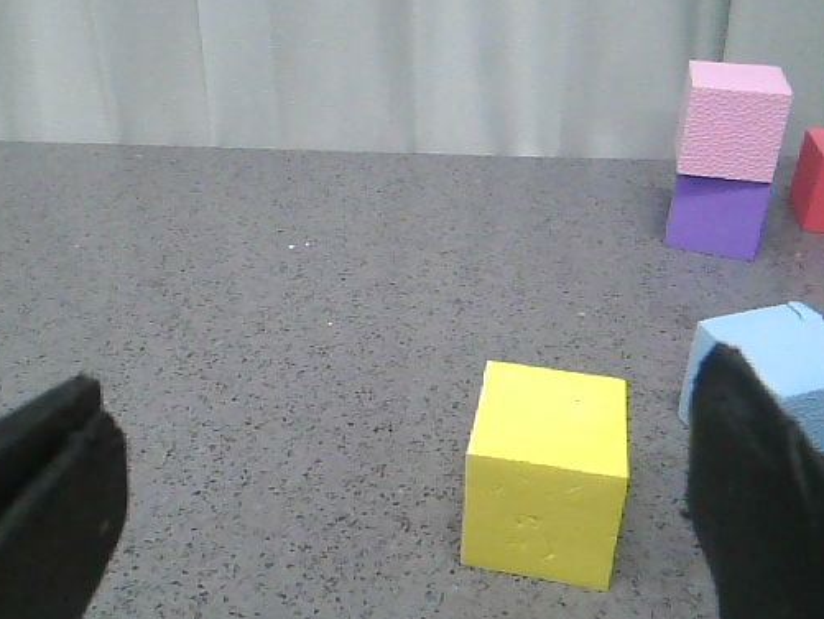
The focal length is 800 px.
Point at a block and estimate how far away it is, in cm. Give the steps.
Pixel: (548, 466)
Endpoints: (527, 574), (565, 372)
Apparent size = sqrt((565 - 527)^2 + (574 - 372)^2) = 206 px
Physical size ≈ 8.3 cm
Depth = focal length * physical size / apparent size = 800 * 8.3 / 206 = 32.2 cm
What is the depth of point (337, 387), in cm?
43.6
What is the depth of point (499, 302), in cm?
51.1
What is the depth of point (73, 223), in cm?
60.2
